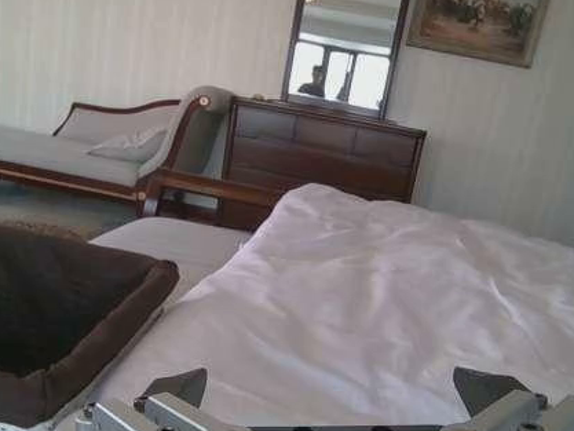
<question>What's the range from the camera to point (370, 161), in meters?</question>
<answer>about 3.207 meters</answer>
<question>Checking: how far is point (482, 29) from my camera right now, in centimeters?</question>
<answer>about 347.6 centimeters</answer>
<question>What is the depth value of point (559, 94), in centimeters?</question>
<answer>about 348.9 centimeters</answer>
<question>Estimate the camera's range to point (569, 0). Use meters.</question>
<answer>about 3.396 meters</answer>
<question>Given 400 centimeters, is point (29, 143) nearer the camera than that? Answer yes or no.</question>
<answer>yes</answer>
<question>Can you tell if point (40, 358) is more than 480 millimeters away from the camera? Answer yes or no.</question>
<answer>yes</answer>
